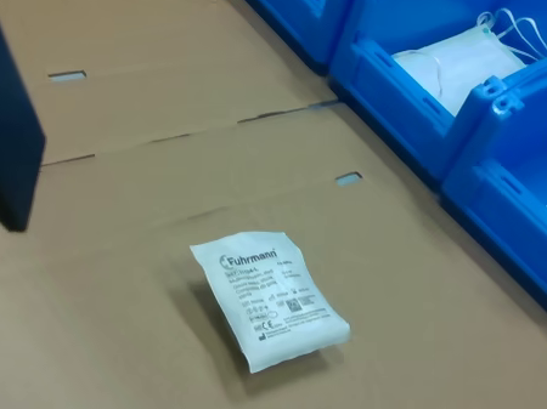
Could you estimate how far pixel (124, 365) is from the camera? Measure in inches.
Roughly 16.0in from the viewpoint.
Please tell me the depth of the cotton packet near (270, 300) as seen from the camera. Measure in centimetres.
Around 43.5cm.
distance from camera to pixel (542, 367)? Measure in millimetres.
524mm.
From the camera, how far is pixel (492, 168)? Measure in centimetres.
About 56.8cm.
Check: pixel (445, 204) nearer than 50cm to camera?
No.
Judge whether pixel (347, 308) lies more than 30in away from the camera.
No.
